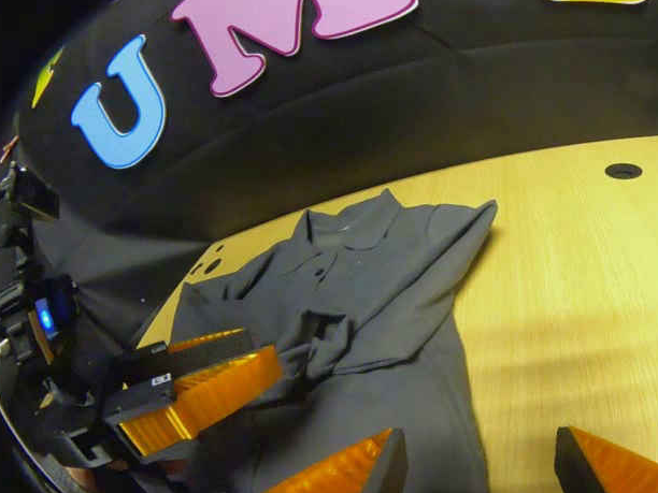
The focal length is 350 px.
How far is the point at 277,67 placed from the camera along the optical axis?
47.6 cm

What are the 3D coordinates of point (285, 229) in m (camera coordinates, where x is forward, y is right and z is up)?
(0.708, -0.092, 0.040)

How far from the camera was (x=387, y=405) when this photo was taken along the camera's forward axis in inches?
9.39

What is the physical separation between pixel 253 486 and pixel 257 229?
2.090 ft

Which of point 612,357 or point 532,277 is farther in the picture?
point 532,277

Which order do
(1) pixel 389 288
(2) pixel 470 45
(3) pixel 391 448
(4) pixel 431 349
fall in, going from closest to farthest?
1. (3) pixel 391 448
2. (4) pixel 431 349
3. (1) pixel 389 288
4. (2) pixel 470 45

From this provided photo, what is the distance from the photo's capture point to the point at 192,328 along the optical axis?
0.48 metres

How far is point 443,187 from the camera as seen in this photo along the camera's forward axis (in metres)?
0.51

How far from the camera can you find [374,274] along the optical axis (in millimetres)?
376

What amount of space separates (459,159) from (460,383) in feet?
1.47

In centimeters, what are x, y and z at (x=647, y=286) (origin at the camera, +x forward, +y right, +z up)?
(17.9, 24.1, -2.9)

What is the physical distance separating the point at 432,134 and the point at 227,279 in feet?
1.41

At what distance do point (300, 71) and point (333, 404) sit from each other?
503 mm

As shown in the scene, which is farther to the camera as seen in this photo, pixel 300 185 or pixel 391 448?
pixel 300 185

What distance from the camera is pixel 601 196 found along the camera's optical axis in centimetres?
29.7

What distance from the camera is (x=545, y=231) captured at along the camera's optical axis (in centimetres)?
30.2

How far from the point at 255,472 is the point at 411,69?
57.6 cm

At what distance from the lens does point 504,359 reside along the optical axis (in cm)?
21.3

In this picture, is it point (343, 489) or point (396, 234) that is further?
point (396, 234)

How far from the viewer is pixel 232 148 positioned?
2.066ft

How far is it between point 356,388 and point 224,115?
0.55 m

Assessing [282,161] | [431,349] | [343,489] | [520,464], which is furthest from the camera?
[282,161]

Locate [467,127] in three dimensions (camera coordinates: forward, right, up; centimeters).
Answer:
(48.4, 19.8, 22.0)
